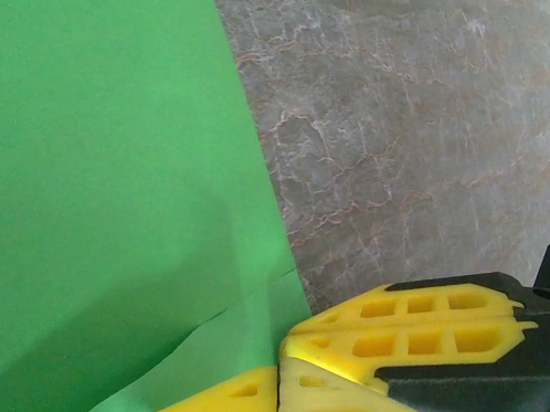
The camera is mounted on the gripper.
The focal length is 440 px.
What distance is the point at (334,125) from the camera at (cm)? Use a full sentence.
The camera sees the point at (334,125) at a depth of 15.9 centimetres.
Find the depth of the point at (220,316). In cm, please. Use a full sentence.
The distance from the camera to the point at (220,316) is 11.6 centimetres.
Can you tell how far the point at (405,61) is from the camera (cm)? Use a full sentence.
The range from the camera to the point at (405,61) is 20.1 centimetres.
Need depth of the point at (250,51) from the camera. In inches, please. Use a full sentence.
Measured from the camera, the point at (250,51) is 5.3 inches away.
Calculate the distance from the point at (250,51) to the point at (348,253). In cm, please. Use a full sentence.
Going straight from the point at (250,51) to the point at (348,253) covers 7.7 centimetres.
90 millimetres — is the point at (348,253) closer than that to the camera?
no
